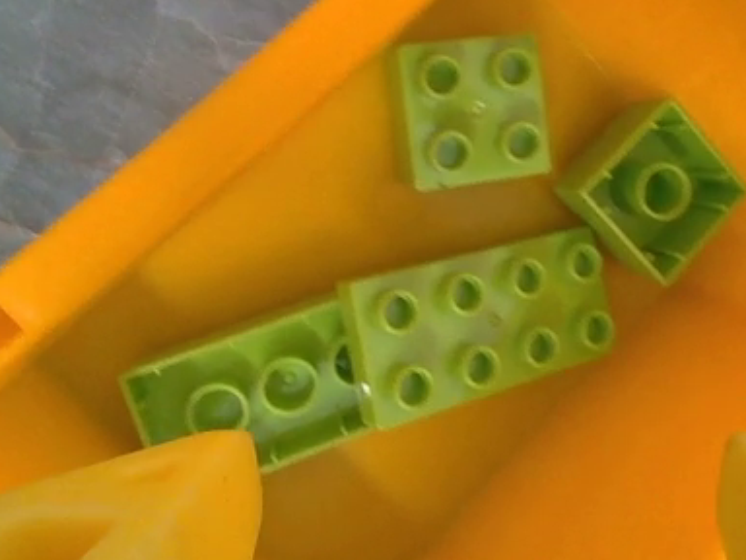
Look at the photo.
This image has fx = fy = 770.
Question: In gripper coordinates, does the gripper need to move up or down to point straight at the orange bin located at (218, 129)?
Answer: Up

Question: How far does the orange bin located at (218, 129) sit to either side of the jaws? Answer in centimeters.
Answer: Left by 3.6 centimeters

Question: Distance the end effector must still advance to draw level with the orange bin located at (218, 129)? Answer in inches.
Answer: 1.0 inches

